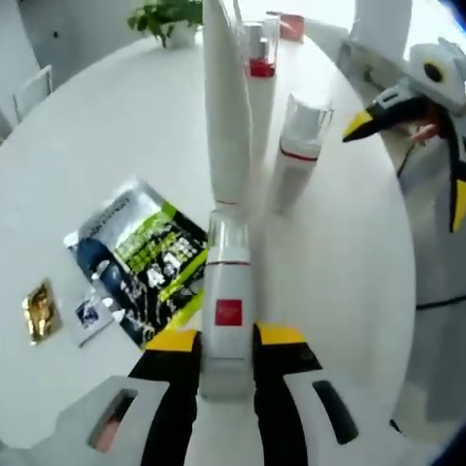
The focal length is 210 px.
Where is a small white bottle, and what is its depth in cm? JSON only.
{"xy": [227, 315], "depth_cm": 10.2}
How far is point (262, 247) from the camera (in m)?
0.19
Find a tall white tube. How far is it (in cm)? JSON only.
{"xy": [224, 107], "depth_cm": 8.8}
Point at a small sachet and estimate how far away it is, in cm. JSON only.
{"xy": [96, 313], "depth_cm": 16.4}
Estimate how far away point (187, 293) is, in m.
0.17
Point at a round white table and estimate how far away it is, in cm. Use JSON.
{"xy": [72, 146], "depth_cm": 29.4}
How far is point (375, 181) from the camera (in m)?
0.22
